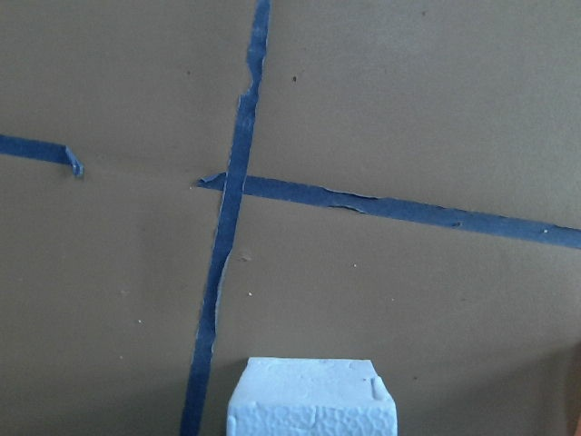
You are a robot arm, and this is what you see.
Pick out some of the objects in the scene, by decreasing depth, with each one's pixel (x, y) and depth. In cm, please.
1. blue tape strip: [10, 145], 21.8 cm
2. blue tape strip: [233, 181], 21.2 cm
3. blue tape strip: [497, 225], 20.6 cm
4. white foam block: [272, 396], 15.3 cm

